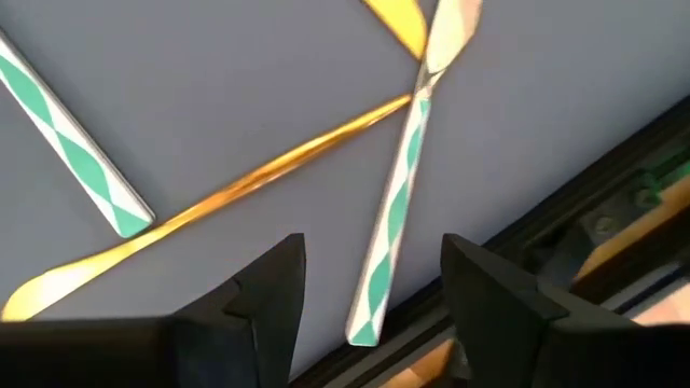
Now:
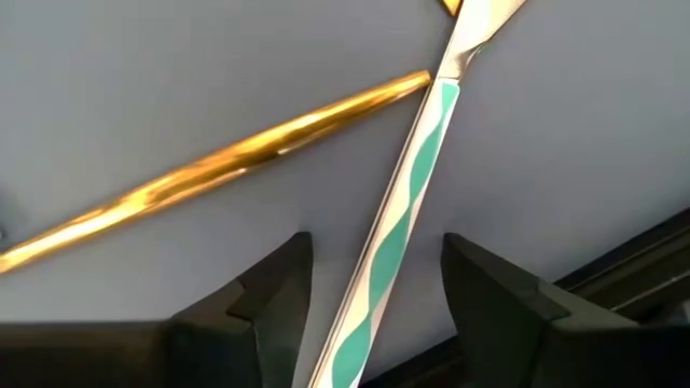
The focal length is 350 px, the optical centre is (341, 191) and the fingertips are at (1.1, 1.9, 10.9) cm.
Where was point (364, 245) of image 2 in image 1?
[373, 220]
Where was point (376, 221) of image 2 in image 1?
[381, 202]
